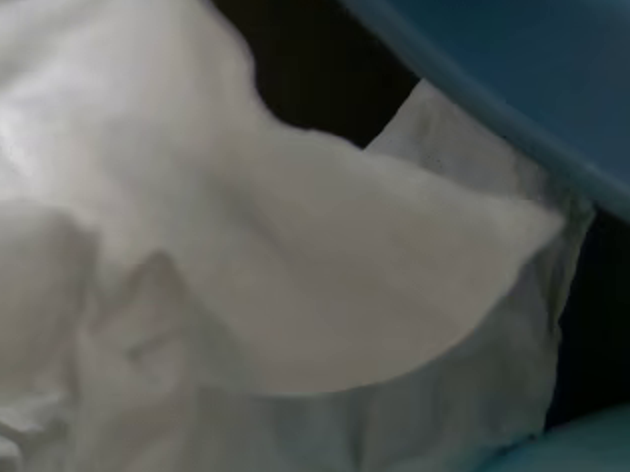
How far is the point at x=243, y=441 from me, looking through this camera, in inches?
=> 3.5 in
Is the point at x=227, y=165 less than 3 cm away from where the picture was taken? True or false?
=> false
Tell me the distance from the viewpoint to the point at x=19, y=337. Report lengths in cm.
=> 7.6 cm
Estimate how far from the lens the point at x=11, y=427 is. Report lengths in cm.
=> 8.3 cm
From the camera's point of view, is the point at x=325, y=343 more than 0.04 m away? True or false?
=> true
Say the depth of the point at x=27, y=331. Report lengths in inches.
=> 3.0 in
